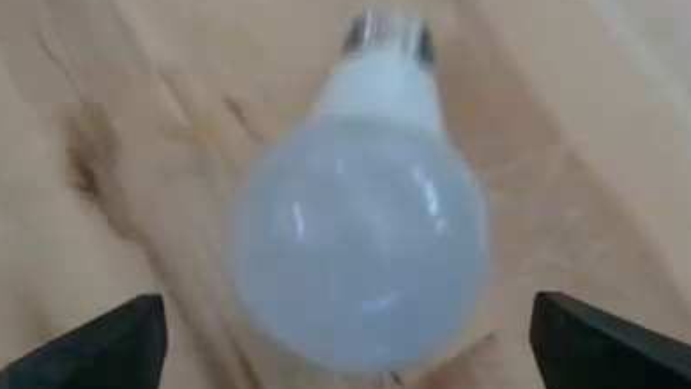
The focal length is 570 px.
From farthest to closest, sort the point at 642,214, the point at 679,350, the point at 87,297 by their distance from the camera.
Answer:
the point at 642,214 > the point at 87,297 > the point at 679,350

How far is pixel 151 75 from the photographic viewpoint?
156mm

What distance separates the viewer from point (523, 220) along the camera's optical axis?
16.1cm

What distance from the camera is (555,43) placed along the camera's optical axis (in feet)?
0.595

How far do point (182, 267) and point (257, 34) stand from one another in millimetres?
70

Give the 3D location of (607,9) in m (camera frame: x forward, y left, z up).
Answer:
(0.189, -0.081, 0.058)

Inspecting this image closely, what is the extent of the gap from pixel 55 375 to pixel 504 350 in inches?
4.45

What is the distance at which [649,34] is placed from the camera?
189mm

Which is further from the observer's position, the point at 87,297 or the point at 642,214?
the point at 642,214

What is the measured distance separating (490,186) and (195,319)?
0.087 m

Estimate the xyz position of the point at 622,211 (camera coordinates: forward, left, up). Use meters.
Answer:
(0.167, -0.078, -0.005)

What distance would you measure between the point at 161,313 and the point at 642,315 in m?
0.129

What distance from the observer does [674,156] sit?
0.578 ft

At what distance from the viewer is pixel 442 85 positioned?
0.560ft

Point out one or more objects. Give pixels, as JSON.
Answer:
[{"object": "lightbulb", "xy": [357, 241]}]

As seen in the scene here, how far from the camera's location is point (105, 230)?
0.462ft

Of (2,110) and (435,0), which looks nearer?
(2,110)

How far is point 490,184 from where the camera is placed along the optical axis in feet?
0.536
